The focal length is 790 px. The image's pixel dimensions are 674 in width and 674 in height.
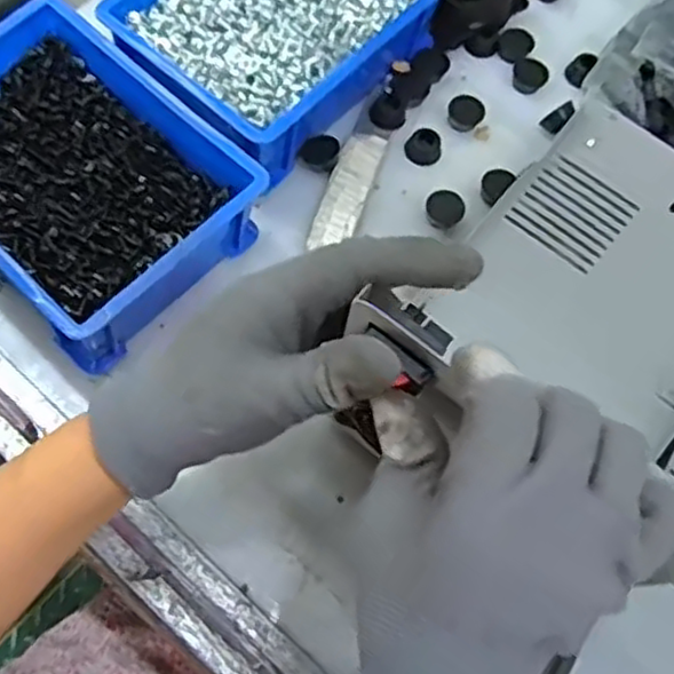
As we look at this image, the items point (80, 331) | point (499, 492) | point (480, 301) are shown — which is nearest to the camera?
point (499, 492)

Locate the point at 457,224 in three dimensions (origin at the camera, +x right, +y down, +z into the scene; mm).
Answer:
(75, -71, 519)

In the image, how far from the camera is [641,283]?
49.1 centimetres

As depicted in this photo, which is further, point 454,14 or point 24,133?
point 454,14

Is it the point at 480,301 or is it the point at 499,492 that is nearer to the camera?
the point at 499,492

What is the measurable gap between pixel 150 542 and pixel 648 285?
0.327 meters

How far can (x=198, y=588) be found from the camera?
0.410 meters

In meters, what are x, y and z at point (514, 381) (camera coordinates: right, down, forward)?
(0.056, 0.015, 0.261)

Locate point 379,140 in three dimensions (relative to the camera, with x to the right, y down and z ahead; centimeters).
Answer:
(2.6, -13.3, 54.6)

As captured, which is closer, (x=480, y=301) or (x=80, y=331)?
(x=80, y=331)

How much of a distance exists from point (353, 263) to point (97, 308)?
166mm

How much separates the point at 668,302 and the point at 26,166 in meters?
0.398

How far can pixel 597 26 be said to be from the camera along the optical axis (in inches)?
23.85

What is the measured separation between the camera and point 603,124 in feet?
1.709

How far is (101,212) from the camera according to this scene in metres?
0.470

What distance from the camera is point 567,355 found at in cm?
47.2

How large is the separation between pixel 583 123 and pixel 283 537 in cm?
31.9

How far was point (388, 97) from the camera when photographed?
549mm

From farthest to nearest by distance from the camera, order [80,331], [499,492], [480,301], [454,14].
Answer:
[454,14], [480,301], [80,331], [499,492]

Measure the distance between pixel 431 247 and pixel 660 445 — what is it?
8.60 inches

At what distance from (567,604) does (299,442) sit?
0.223m

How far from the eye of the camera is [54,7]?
0.486 meters

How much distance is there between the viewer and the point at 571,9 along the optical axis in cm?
61.5
